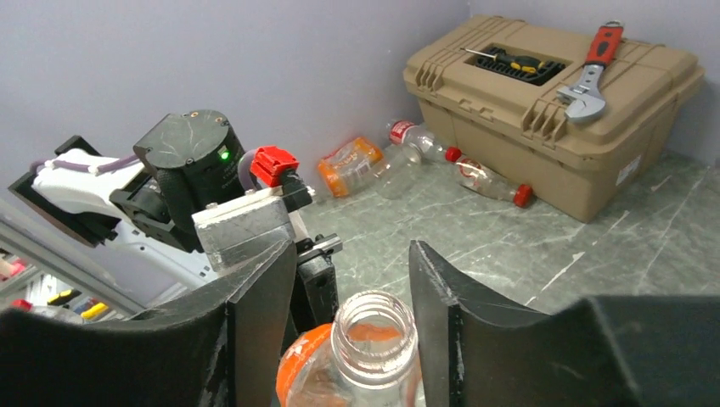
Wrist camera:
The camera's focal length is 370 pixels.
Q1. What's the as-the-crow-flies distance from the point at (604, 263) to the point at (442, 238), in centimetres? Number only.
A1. 26.2

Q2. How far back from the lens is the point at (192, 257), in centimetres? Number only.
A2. 51.9

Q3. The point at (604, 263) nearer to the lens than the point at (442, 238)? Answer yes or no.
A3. yes

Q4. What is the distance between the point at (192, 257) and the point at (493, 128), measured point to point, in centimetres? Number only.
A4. 51.3

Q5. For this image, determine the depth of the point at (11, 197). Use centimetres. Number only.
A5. 61.6

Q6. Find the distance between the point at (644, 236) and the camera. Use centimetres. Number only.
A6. 57.7

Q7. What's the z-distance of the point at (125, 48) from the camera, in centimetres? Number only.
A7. 59.2

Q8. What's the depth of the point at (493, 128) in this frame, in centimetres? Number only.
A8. 61.9

